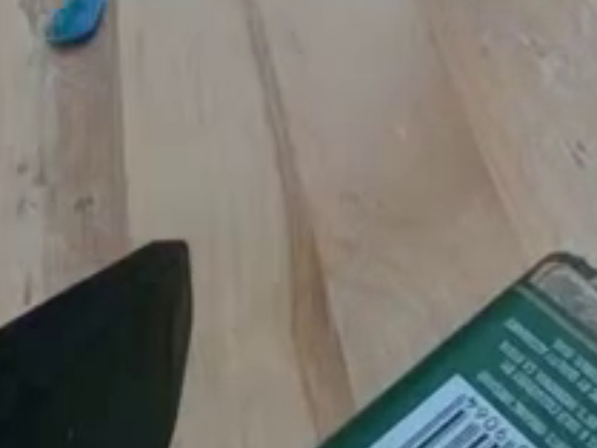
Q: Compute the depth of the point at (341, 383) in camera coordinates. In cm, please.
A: Its depth is about 20.3cm.
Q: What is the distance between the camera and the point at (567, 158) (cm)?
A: I'd say 22.7cm.
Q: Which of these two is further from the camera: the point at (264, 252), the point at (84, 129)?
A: The point at (84, 129) is farther.
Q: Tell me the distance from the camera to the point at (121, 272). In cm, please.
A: 9.7cm or so.
